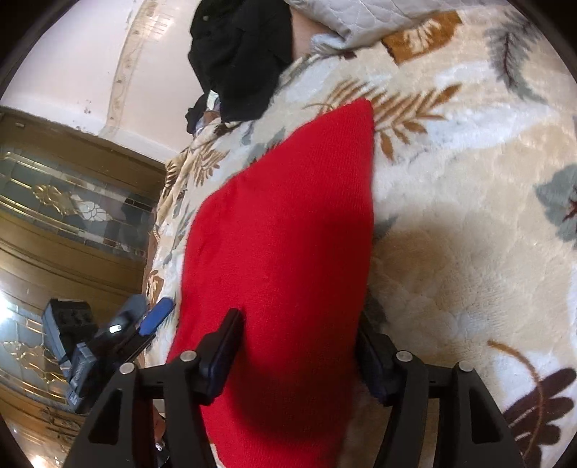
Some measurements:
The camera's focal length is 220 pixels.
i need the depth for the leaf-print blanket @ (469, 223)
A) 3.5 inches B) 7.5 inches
A
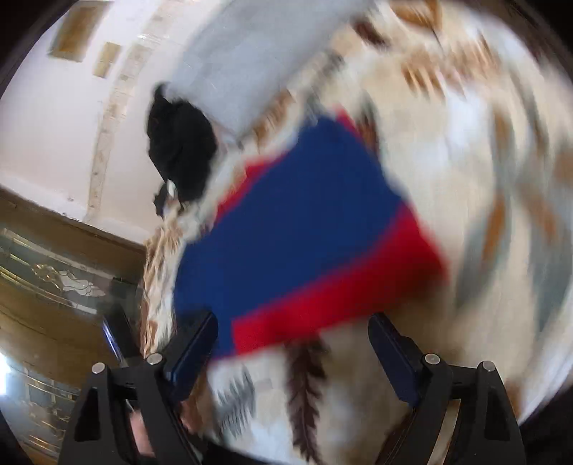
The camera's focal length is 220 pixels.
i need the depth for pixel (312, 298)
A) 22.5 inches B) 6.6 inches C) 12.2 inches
B
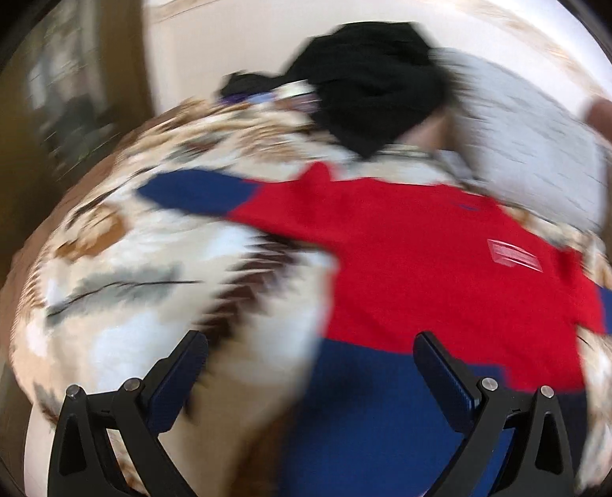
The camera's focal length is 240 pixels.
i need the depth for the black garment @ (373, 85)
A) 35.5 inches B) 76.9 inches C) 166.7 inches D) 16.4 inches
D
